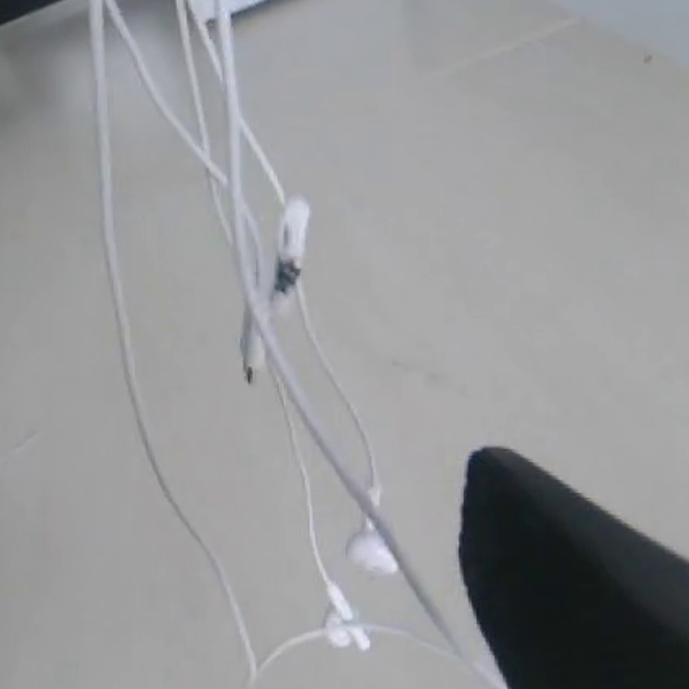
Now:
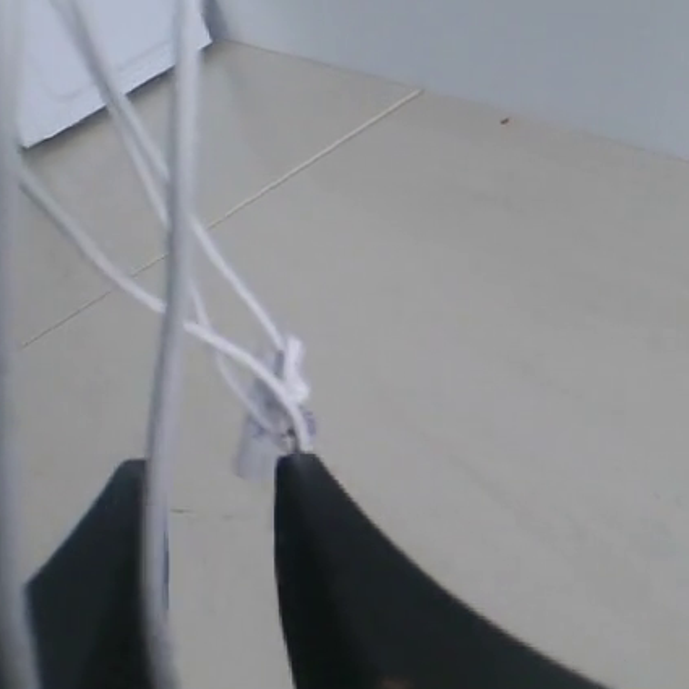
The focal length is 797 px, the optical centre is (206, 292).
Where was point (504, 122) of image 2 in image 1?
[647, 60]
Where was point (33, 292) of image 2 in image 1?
[185, 145]
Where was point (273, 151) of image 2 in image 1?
[424, 55]
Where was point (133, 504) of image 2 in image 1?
on the gripper
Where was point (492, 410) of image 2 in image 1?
[549, 291]
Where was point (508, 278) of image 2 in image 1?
[601, 191]
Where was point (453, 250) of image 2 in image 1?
[560, 162]
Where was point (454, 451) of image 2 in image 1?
[507, 315]
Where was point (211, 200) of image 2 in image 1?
[356, 90]
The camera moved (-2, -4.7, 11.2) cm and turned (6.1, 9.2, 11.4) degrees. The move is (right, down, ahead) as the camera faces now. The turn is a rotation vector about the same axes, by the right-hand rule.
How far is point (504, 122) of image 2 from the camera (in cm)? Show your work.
In image 1: (647, 60)
Lens distortion: small
Corrected for the turn = (647, 60) rotated by (-6.1, -9.2, -11.4) degrees = (443, 99)
Shift in x = 443 - 504 = -61 px
Pixels from centre = 443 - 206 = 237 px
Depth = (focal length * move right - pixels from centre * move ahead) / shift = (797 * (-2) - 237 * 11.2) / (-61) = (-1594 - 2654.4) / (-61) = -4248.4 / (-61) = 69.6 cm
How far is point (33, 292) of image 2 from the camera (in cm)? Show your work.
In image 1: (185, 145)
Lens distortion: small
Corrected for the turn = (185, 145) rotated by (-6.1, -9.2, -11.4) degrees = (37, 249)
Shift in y = 249 - 292 = -43 px
Pixels from centre = 249 - 292 = -43 px
Depth = (focal length * move down - pixels from centre * move ahead) / shift = (797 * (-4.7) - (-43) * 11.2) / (-43) = (-3745.9 - (-481.6)) / (-43) = -3264.3 / (-43) = 75.9 cm
